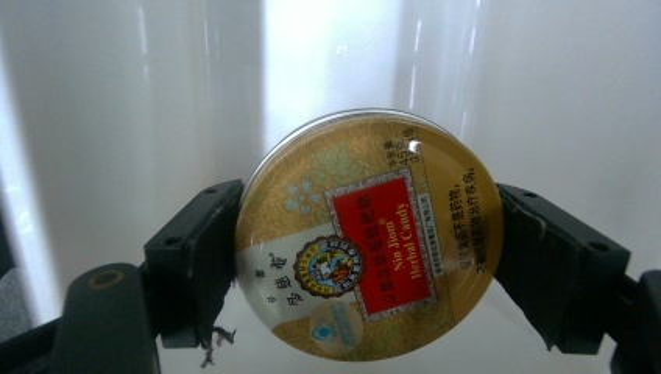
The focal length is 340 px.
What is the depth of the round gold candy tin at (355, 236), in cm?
8.6
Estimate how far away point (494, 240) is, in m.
0.09
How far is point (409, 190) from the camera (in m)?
0.08
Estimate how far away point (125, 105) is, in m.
0.19
